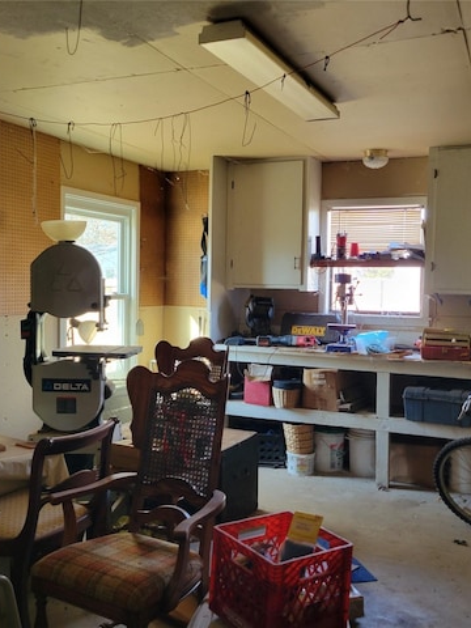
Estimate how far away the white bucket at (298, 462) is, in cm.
413.3
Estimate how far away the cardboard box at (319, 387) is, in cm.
409.8
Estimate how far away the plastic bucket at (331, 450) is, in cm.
419.5
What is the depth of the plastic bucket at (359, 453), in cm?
413.3
